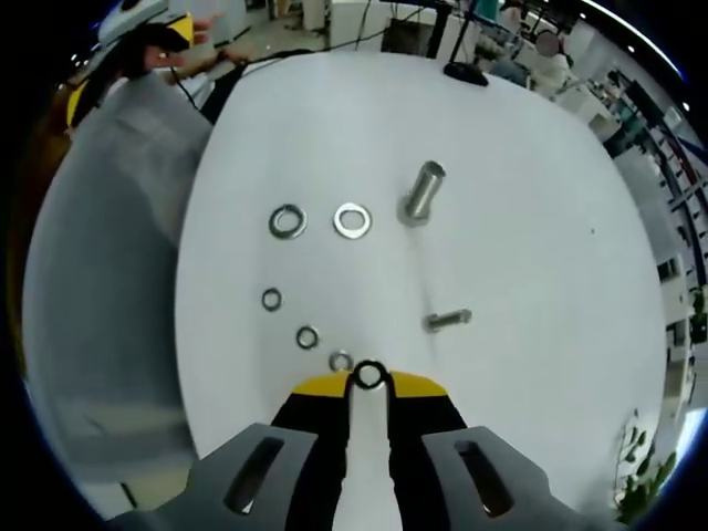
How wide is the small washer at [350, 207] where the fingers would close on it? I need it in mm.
Maybe 35 mm.
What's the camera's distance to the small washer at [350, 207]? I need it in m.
0.216 m.
